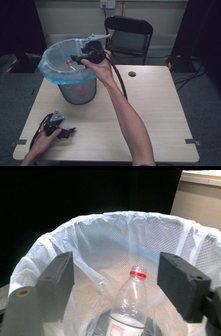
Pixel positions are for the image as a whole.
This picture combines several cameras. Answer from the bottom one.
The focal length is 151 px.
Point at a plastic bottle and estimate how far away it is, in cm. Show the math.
Position in the image: (131, 305)
Endpoints: (115, 299), (147, 307)
Size in the image = √((147 − 115)² + (307 − 299)²) = 33 px
Real size ≈ 6.2 cm
Depth = focal length × real size / size in the image = 151 × 6.2 / 33 = 28.4 cm
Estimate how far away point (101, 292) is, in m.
0.336
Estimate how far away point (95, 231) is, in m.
0.261
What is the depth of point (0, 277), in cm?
111.2
